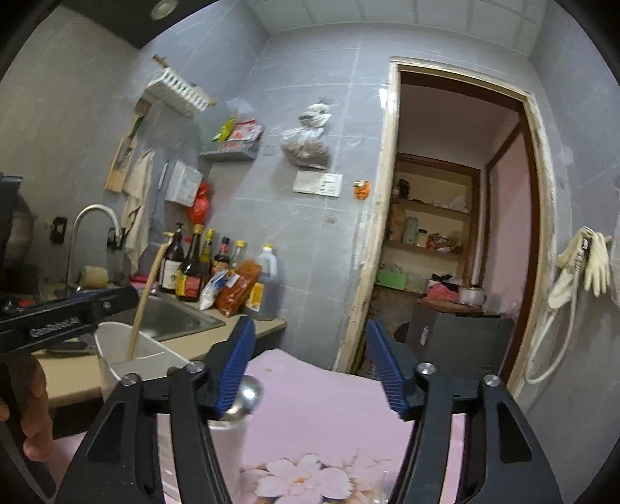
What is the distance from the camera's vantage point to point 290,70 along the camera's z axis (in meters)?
0.926

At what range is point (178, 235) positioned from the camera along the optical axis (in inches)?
31.47

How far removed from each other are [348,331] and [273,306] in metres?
0.269

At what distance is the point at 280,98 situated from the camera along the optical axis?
0.924 m

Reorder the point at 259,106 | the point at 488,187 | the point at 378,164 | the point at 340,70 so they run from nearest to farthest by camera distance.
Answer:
1. the point at 378,164
2. the point at 340,70
3. the point at 259,106
4. the point at 488,187

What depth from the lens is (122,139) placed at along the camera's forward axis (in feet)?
1.783

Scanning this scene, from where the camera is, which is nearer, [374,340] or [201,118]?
[374,340]

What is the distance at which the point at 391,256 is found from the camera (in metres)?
2.020

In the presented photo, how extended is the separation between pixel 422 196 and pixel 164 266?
2076 millimetres

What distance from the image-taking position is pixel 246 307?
775 millimetres

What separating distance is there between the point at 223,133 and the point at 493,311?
185.8 centimetres

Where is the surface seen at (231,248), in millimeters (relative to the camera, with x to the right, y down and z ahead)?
(-304, -42, 916)

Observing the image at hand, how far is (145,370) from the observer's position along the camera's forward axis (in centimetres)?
16.9

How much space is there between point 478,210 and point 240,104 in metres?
1.984

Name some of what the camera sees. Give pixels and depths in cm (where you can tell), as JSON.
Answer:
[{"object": "pink flowered cloth", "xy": [329, 427], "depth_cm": 28.7}, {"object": "white cup", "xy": [229, 430], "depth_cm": 11.5}, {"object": "holder", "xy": [128, 356]}]

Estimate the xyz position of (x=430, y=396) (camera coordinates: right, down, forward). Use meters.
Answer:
(0.039, 0.043, 0.059)

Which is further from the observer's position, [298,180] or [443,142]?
[443,142]

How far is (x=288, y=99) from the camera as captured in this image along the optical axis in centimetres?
91.0
